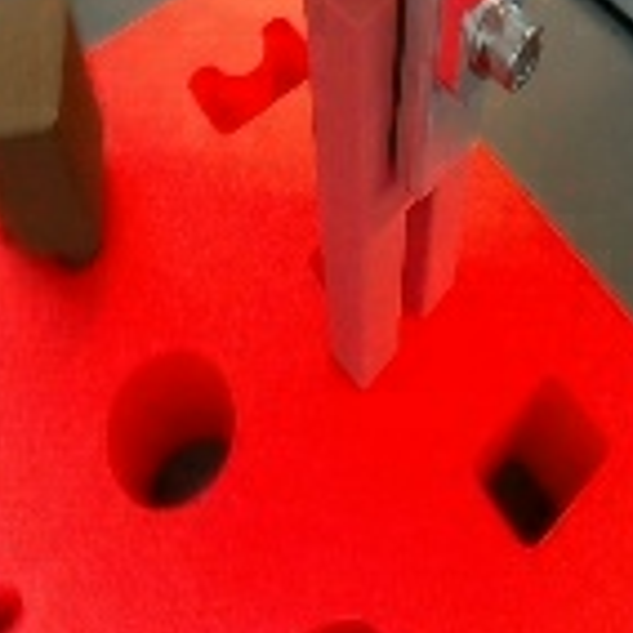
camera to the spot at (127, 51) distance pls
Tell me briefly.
It's 25.0 cm away.
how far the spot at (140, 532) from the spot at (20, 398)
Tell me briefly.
About 4.7 cm, straight-line.
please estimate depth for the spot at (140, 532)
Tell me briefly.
It's 18.5 cm away.
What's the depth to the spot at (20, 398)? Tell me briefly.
Somewhere near 20.0 cm.
